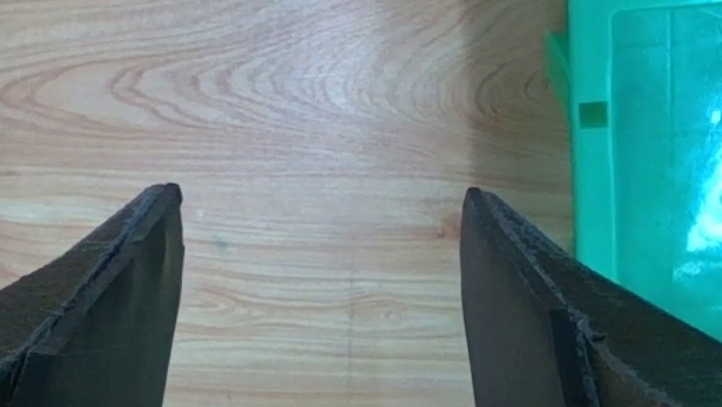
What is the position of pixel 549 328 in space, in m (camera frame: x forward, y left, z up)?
(0.094, -0.019, -0.012)

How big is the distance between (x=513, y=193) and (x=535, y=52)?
51mm

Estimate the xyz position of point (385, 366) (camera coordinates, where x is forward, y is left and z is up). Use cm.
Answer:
(34.8, -0.9, -6.0)

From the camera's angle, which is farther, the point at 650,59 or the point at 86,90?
the point at 86,90

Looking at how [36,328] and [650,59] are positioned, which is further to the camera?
[650,59]

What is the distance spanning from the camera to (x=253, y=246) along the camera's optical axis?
1.101 ft

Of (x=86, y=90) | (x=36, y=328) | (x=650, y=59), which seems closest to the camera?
(x=36, y=328)

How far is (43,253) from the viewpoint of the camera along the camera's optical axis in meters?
0.346

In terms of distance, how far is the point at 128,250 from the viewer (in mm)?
111

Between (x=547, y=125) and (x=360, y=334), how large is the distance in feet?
0.344

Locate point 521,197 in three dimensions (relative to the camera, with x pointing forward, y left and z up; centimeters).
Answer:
(31.8, -5.5, 0.3)

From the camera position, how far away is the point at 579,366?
0.084 meters

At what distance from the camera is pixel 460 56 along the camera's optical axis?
0.989 feet

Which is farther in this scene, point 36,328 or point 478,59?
point 478,59

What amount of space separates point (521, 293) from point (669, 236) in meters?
0.228

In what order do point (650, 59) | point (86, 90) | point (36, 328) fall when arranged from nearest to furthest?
point (36, 328)
point (650, 59)
point (86, 90)

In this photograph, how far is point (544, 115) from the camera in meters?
0.306

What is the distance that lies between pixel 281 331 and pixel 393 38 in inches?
4.74

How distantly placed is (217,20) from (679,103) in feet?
0.516

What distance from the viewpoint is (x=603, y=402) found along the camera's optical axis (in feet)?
0.256

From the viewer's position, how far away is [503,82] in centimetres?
30.4

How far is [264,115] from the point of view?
31.6 cm

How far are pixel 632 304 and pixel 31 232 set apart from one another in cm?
28.9
